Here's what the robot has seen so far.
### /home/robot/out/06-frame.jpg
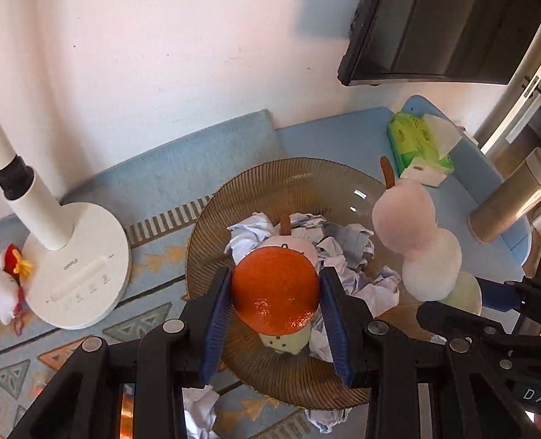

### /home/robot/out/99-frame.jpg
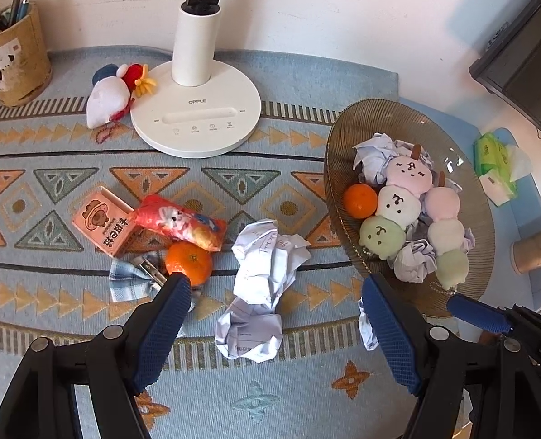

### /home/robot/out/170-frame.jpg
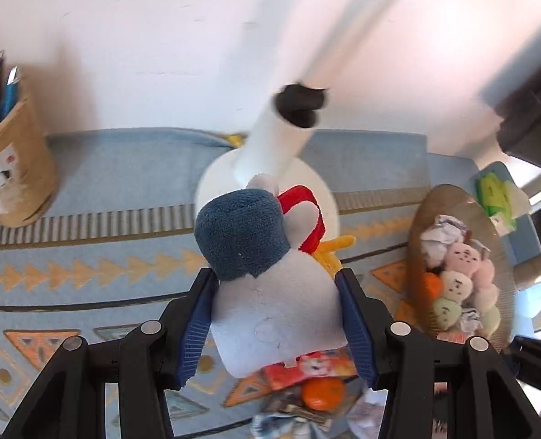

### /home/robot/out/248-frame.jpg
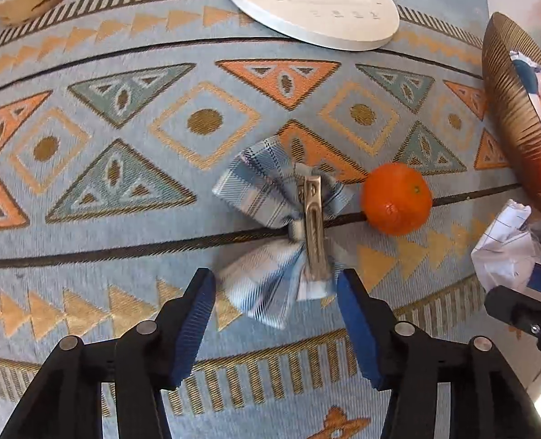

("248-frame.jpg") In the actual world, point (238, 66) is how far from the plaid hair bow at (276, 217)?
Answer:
9.9 centimeters
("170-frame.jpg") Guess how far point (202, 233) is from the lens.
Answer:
10.8 centimeters
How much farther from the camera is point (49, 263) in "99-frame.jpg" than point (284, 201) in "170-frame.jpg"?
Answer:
7.8 centimeters
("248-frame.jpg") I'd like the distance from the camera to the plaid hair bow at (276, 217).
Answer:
13.0 centimeters
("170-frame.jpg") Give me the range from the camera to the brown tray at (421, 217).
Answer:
28.8 centimeters
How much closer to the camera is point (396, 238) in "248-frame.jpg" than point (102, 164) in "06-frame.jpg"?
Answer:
15.6 centimeters
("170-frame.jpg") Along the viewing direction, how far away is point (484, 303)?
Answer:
28.9 centimeters
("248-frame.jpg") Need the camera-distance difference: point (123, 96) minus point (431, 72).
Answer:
-5.8 centimeters
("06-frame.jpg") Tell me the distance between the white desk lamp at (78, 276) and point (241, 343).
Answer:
19.1 centimeters
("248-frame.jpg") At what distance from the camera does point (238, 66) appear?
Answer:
15.3 centimeters
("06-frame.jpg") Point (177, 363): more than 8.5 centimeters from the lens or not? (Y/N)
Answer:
N
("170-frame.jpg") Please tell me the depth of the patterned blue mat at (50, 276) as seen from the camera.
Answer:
18.8 centimeters
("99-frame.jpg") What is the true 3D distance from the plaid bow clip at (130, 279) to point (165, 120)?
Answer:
16.8 centimeters
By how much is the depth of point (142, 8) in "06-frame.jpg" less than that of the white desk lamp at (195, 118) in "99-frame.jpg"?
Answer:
10.1 centimeters
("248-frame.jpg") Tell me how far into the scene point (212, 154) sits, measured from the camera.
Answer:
14.0 centimeters
